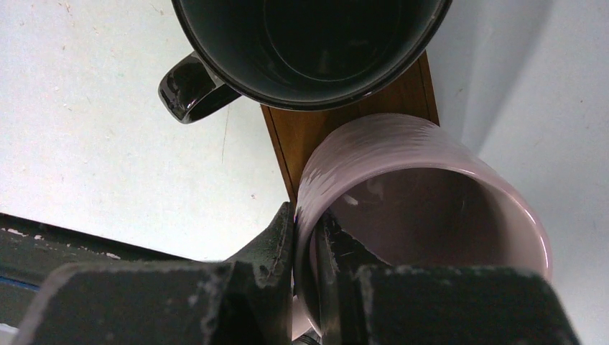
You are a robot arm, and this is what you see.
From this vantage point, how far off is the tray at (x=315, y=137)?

About 192 mm

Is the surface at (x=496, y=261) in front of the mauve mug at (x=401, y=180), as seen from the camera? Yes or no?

Yes

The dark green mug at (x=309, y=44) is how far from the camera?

About 173 mm

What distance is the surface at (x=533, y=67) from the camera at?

About 184 mm

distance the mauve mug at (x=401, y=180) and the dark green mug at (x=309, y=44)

About 93 mm

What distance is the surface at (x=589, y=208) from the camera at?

About 201 mm

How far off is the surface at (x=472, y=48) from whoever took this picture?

About 186 mm

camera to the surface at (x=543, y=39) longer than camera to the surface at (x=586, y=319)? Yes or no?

No

